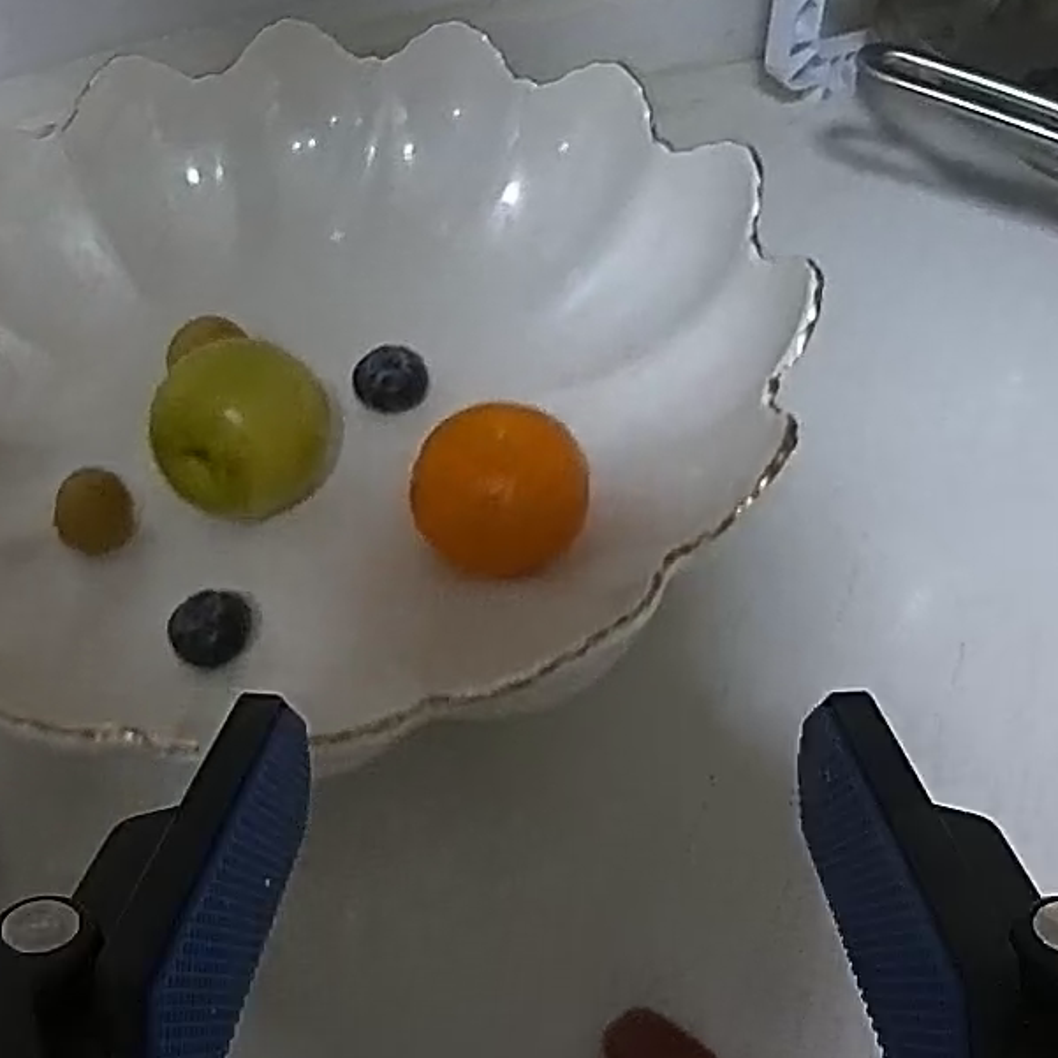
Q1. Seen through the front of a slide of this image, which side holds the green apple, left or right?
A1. Left

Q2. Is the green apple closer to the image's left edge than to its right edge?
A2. Yes

